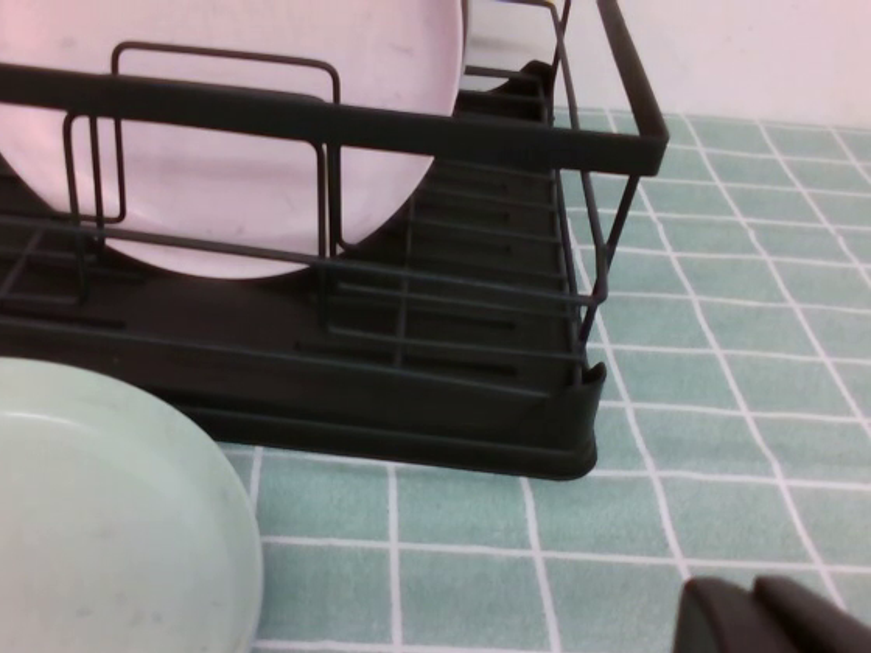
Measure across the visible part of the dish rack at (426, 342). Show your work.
Physical size ≈ 15.7 cm
Opposite edges: (271, 56), (271, 445)
Apparent size = 445 − 56 = 389 px
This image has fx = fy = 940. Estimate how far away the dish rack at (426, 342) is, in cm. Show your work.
Depth = focal length × physical size / apparent size = 940 × 15.7 / 389 = 37.9 cm
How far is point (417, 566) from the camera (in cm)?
31.8
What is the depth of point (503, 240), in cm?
45.6
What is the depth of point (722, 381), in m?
0.409
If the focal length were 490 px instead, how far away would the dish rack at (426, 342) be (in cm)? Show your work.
Depth = focal length × physical size / apparent size = 490 × 15.7 / 389 = 19.8 cm
